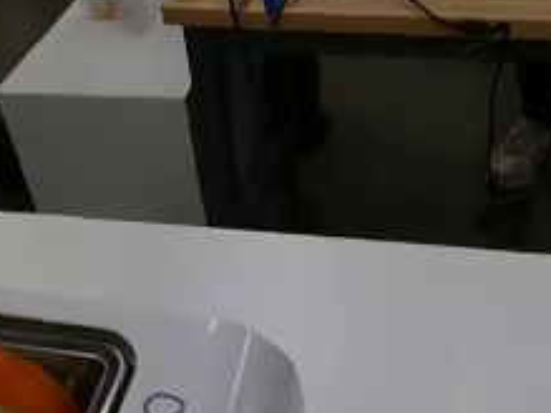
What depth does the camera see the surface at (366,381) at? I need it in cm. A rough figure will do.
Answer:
approximately 51 centimetres
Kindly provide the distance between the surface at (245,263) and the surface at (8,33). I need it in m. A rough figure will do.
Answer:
approximately 2.44 metres
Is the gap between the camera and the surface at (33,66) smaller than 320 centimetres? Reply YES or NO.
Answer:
YES
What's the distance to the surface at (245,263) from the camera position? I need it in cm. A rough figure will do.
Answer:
approximately 60 centimetres
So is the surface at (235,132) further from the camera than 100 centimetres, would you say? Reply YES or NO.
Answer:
YES
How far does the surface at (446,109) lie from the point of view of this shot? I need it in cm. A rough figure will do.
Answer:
approximately 213 centimetres
